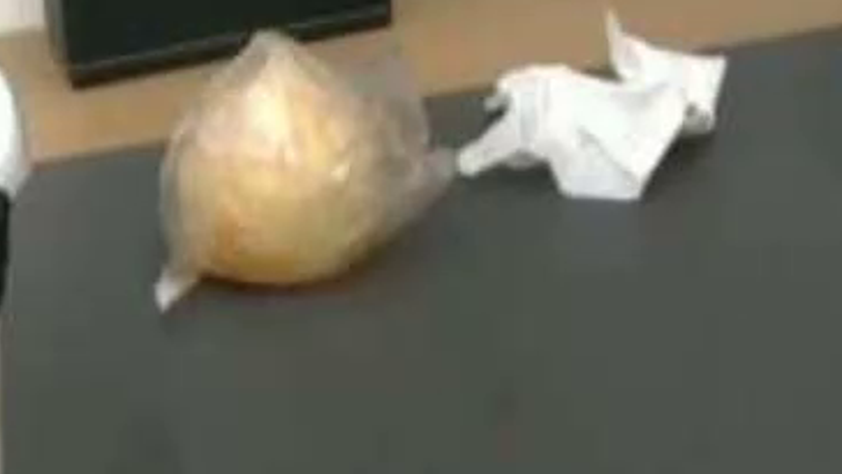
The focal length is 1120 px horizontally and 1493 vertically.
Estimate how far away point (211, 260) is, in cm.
39.1
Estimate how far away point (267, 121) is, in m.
0.381
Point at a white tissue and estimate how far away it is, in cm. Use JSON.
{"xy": [600, 135], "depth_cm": 45.4}
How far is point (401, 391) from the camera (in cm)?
34.1
